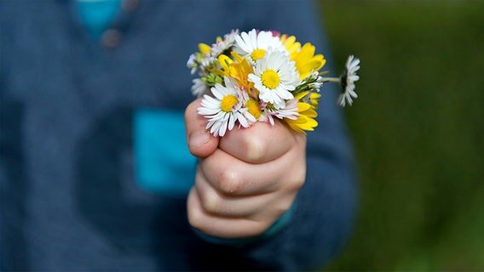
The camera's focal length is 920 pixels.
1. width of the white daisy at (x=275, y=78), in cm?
Close to 2.8 centimeters.
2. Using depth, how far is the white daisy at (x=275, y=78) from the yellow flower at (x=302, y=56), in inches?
Close to 1.0 inches.
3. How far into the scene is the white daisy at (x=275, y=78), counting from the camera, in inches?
It's about 17.5 inches away.
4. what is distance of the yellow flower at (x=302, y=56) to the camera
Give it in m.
0.463 meters from the camera.
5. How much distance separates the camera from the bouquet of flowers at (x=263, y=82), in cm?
44.3 centimeters.
